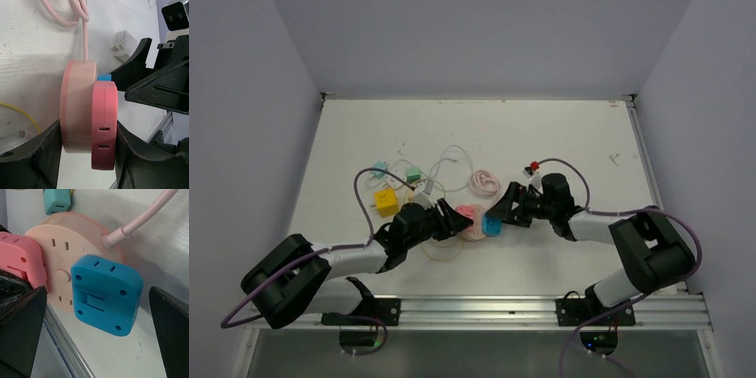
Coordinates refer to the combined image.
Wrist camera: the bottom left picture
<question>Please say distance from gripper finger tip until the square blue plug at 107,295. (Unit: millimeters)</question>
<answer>9</answer>
